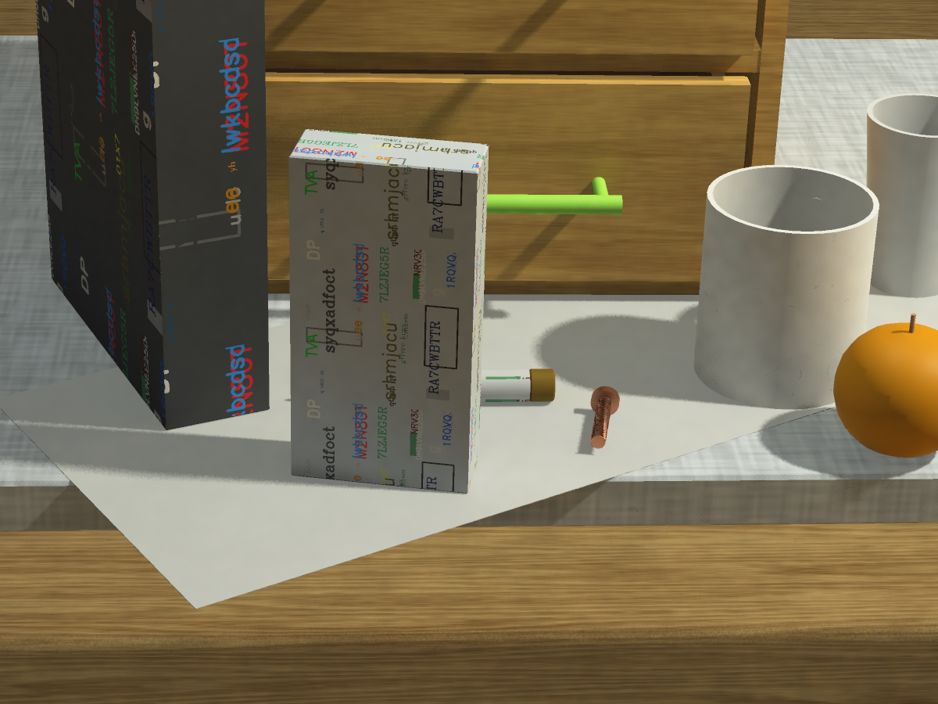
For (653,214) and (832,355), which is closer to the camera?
(832,355)

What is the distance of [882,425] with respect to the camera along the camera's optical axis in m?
1.232

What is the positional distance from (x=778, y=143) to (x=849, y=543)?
112.6 cm

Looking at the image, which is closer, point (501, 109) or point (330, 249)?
point (330, 249)

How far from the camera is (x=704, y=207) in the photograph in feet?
4.563

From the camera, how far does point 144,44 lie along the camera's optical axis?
1.181 metres

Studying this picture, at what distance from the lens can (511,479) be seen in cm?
123.2

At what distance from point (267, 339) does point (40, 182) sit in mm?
342

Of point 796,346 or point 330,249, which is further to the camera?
point 796,346

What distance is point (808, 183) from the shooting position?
4.396ft

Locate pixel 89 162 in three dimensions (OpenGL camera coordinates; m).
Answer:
(-0.204, 0.102, -1.307)

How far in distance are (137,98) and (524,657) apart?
4.464ft

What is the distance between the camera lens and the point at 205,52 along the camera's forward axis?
118.4 cm

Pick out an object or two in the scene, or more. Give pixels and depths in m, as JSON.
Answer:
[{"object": "mug", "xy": [782, 283], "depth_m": 1.273}]

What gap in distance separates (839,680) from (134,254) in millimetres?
1370

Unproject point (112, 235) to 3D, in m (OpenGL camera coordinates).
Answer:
(-0.189, 0.062, -1.291)

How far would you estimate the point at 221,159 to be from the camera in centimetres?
121.4

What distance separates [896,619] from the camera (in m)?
2.558
